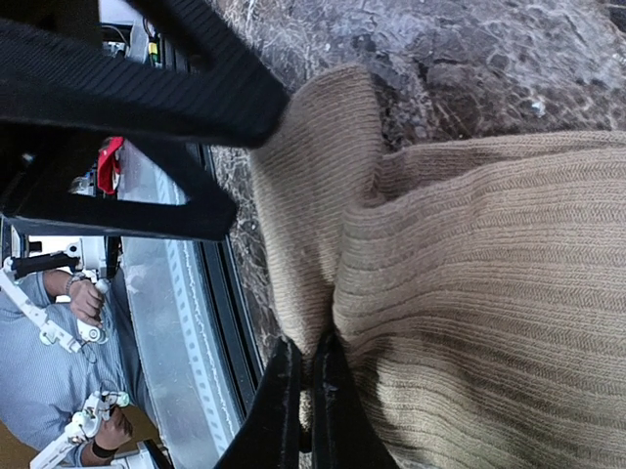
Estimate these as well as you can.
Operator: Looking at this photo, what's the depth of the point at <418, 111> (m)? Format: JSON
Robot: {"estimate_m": 0.08}
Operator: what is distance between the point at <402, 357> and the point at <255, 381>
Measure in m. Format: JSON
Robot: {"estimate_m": 0.12}
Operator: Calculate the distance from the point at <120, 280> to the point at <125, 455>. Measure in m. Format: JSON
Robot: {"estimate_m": 0.50}
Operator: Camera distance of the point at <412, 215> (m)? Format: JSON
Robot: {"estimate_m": 0.07}
